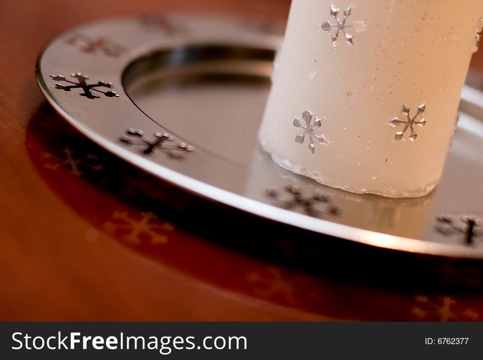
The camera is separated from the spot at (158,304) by 289 millimetres.
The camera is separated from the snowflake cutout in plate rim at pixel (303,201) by 319 millimetres.
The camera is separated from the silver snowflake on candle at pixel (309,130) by 343 millimetres.
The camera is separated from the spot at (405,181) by 347 millimetres.
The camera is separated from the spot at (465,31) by 328 millimetres.
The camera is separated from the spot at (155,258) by 307 millimetres.
